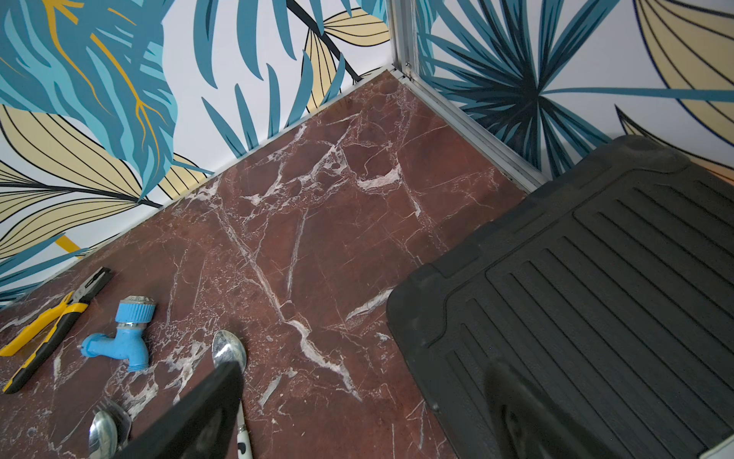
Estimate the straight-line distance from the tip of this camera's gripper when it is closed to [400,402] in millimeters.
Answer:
188

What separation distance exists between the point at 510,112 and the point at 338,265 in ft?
1.01

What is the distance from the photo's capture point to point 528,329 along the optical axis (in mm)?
181

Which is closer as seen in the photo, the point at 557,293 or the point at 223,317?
the point at 557,293

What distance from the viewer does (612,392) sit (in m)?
0.16

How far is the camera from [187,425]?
0.233ft

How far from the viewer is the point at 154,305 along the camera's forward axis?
1.148 ft

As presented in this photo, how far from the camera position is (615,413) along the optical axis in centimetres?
15.3

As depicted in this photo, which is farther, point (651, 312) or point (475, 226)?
point (475, 226)

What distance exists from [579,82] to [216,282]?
0.48 metres

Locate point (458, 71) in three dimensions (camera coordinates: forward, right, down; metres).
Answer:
(0.408, 0.154, -0.229)

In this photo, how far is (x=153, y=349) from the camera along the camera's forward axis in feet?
1.10

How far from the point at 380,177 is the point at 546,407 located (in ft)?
1.04

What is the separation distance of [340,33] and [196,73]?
0.23m

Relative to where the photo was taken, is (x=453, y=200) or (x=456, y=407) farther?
(x=453, y=200)

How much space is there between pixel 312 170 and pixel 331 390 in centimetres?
28.0

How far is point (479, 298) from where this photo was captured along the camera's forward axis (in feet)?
0.64

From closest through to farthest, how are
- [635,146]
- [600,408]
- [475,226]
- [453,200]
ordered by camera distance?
[600,408] → [635,146] → [475,226] → [453,200]

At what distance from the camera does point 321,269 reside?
0.33m

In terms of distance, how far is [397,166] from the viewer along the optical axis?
0.37 meters

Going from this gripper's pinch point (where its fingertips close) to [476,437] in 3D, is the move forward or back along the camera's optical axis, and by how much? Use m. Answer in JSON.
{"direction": "forward", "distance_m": 0.066}

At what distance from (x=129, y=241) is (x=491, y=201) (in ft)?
1.86

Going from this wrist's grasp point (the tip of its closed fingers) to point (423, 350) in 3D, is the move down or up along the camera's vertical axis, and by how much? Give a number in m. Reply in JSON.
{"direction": "down", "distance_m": 0.035}

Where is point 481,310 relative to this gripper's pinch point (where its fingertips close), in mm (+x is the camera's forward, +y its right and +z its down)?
(97, 89, 8)

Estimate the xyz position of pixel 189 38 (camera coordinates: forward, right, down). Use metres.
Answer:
(0.345, -0.232, -0.235)

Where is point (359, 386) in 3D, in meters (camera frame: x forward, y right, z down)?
(0.260, -0.001, 0.151)

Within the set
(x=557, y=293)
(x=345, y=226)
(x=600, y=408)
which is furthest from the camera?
(x=345, y=226)
